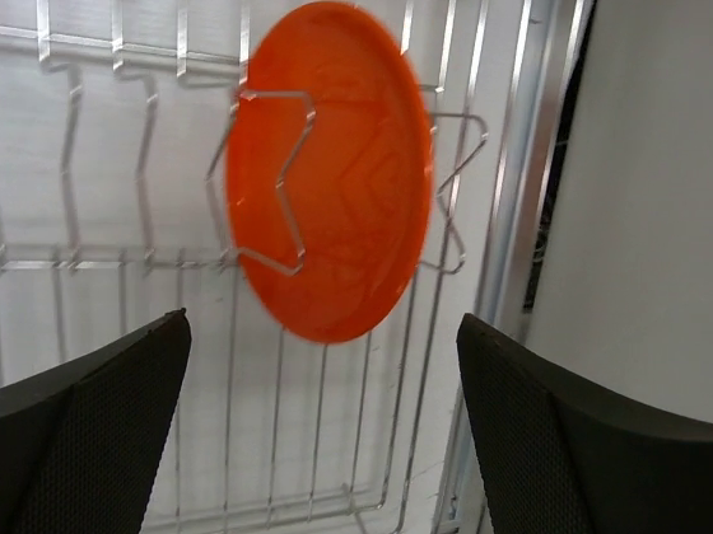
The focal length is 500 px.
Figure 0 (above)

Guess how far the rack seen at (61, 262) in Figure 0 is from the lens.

Approximately 27.1 centimeters.

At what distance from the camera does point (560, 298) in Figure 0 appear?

Approximately 43.7 centimeters.

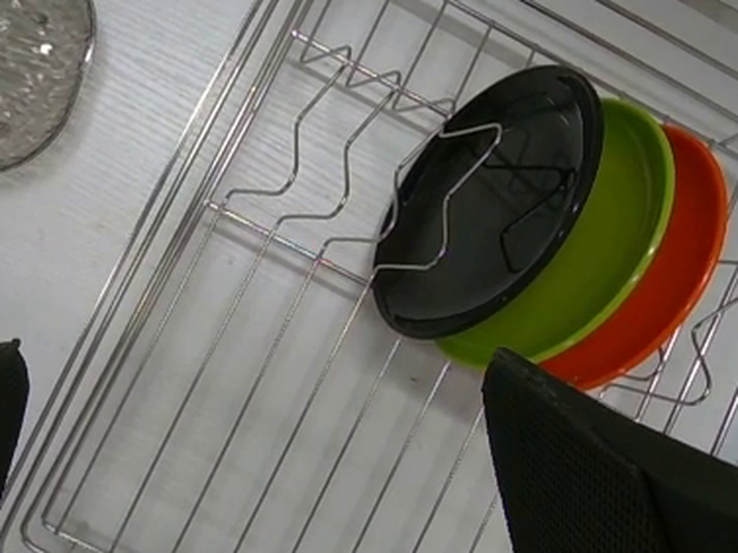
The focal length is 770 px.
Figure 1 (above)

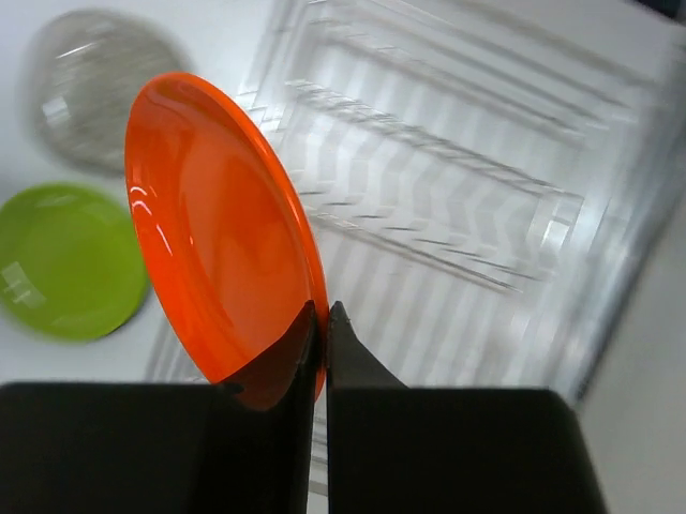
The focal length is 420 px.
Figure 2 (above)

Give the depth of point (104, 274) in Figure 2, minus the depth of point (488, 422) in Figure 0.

28.8 centimeters.

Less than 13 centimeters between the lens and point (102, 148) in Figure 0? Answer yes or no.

No.

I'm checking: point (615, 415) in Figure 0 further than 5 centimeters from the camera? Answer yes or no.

Yes.

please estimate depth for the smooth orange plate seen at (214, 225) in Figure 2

Approximately 20.2 centimeters.

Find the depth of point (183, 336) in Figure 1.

Approximately 43.1 centimeters.

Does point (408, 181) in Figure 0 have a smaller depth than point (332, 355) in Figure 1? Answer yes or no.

Yes.

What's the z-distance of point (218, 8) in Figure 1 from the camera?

Approximately 44.4 centimeters.

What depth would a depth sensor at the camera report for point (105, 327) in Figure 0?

Approximately 29.0 centimeters.

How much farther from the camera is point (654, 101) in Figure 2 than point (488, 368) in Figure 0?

30.9 centimeters.

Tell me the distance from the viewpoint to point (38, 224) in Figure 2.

Approximately 39.7 centimeters.

